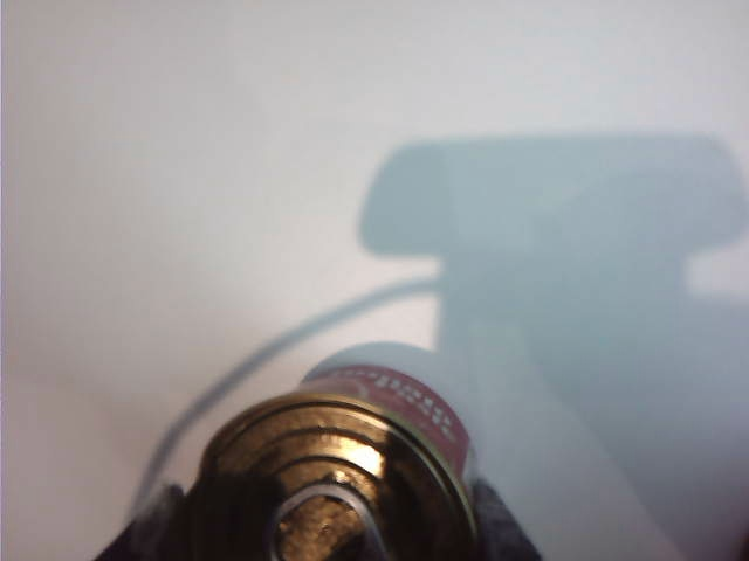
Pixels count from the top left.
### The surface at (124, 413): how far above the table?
It's 0.0 cm up.

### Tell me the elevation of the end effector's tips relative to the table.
The tips are 3.3 cm up.

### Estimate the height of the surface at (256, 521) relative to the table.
It's 3.7 cm up.

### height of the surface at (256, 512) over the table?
Its height is 3.7 cm.

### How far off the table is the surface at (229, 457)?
Its height is 3.7 cm.

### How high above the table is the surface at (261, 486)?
Its height is 3.7 cm.

